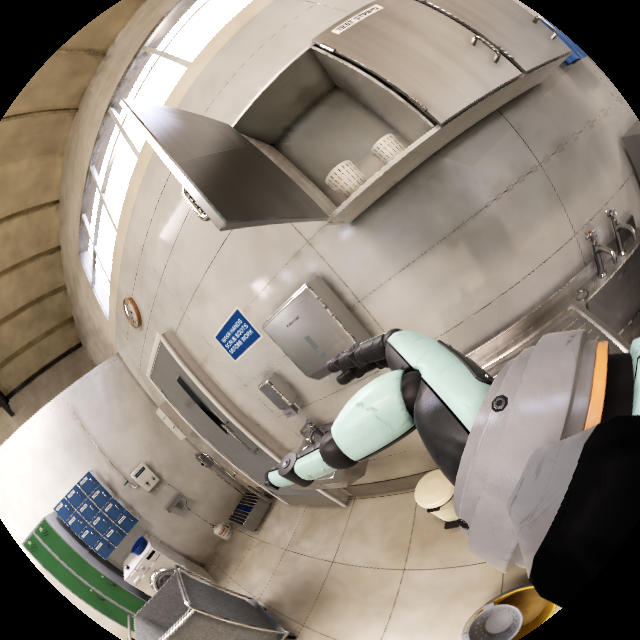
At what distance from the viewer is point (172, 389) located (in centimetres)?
160.1

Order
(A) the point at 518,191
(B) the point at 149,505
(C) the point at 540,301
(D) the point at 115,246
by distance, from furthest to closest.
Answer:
(B) the point at 149,505 > (D) the point at 115,246 > (C) the point at 540,301 > (A) the point at 518,191

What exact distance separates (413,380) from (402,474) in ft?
5.343

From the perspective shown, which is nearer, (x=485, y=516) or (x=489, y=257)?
(x=485, y=516)

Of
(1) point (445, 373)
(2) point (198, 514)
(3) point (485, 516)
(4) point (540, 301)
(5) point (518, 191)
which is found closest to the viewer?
(3) point (485, 516)

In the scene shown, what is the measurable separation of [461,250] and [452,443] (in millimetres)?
782

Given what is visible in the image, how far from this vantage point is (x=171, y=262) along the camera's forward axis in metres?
1.116

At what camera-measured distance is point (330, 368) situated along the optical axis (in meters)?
0.176

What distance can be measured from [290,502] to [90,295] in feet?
12.575

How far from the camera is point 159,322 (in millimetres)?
1421

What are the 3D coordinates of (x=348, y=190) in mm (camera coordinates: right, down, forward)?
(68, -311, 482)

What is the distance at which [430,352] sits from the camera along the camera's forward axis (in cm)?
7.7

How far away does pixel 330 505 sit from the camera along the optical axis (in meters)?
1.606

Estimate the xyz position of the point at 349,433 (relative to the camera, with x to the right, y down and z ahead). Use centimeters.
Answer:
(1.1, 4.1, 7.5)

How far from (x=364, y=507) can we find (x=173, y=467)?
2351 mm

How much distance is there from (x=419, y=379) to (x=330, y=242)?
2.542ft

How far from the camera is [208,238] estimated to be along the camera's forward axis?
95.6 cm

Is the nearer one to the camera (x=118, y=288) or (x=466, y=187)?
(x=466, y=187)

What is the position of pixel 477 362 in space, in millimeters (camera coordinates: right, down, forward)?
(625, 169, 740)

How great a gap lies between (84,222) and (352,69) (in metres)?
3.353

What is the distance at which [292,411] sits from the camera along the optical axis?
1105 millimetres

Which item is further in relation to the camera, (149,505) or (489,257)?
(149,505)

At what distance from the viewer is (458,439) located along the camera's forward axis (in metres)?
0.045
